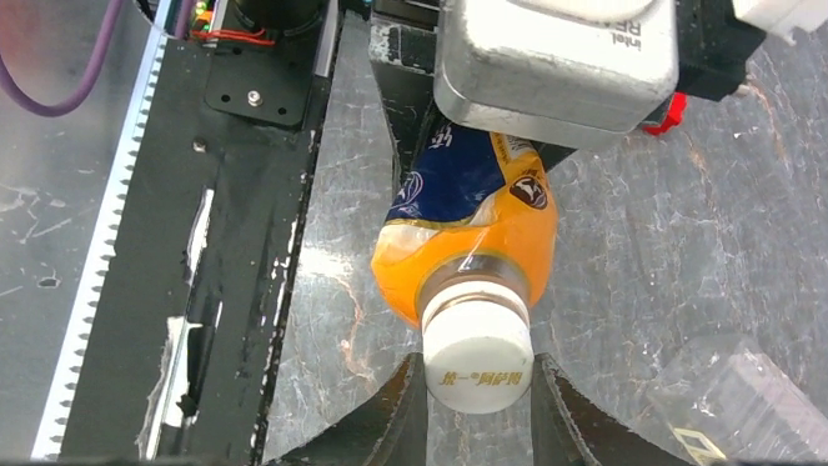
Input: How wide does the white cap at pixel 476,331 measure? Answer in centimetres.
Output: roughly 2.7cm
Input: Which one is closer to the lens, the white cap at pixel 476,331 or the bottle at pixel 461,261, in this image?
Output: the white cap
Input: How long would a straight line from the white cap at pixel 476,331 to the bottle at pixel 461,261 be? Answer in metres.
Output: roughly 0.032m
